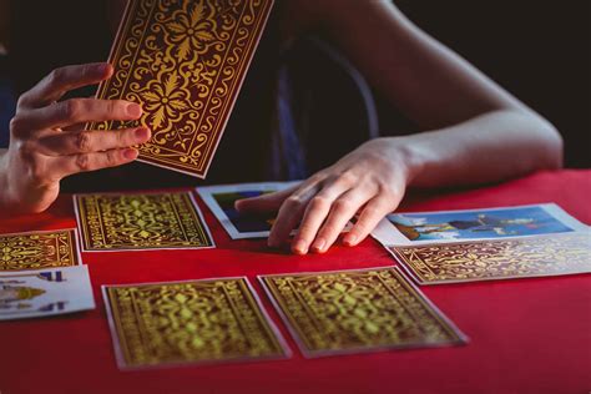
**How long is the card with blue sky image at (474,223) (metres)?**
Approximately 0.115 m.

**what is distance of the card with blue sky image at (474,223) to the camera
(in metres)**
Approximately 0.685 m.

